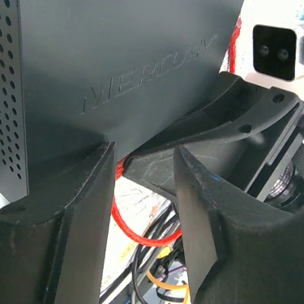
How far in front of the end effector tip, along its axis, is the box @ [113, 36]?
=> 0.4 inches
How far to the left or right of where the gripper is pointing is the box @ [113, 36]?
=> left 0.4 inches
